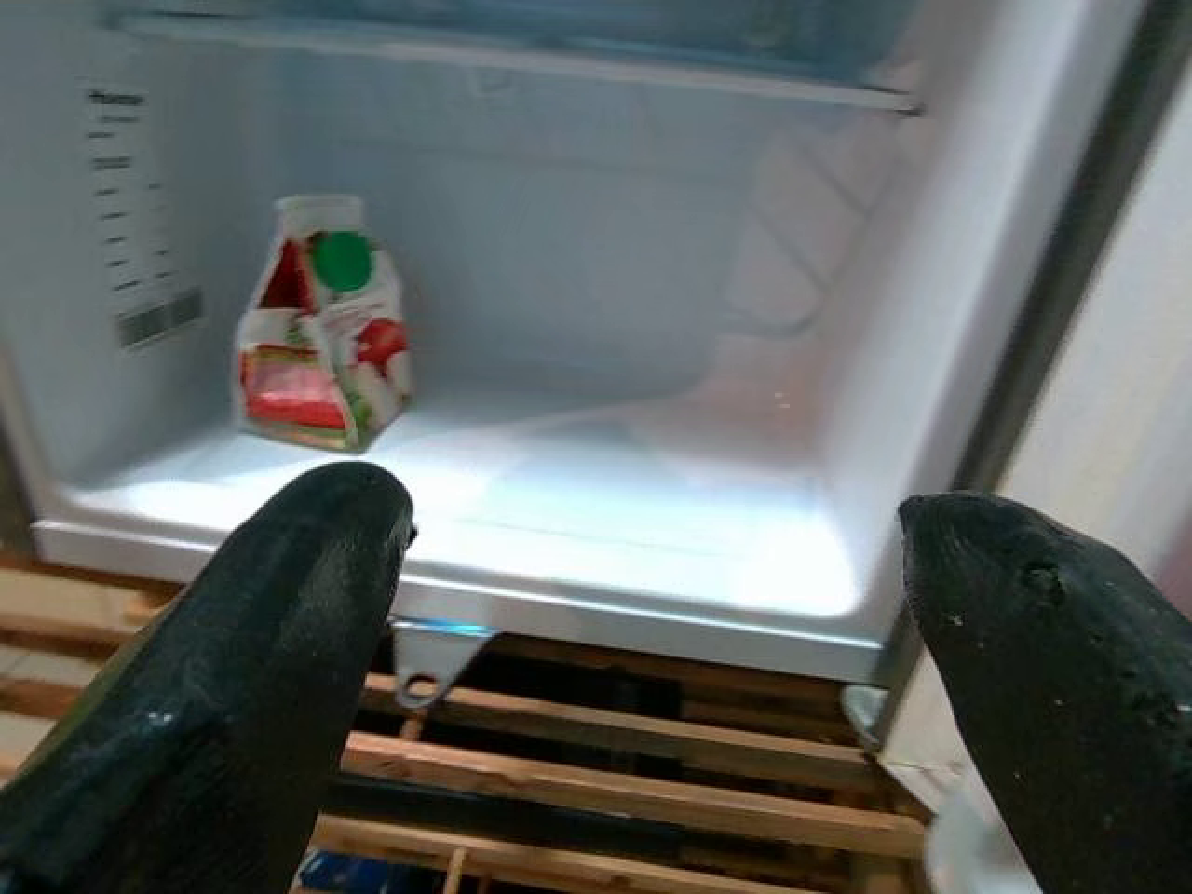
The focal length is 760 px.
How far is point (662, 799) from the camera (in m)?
0.301
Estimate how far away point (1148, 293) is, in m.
0.170
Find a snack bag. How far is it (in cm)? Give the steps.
Pixel: (321, 334)
Edge pixels: (323, 196), (323, 446)
Size in the image = 446 - 196 = 250 px
Physical size ≈ 11.9 cm
Depth = focal length · physical size / size in the image = 760 · 11.9 / 250 = 36.2 cm
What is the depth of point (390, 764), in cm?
29.5
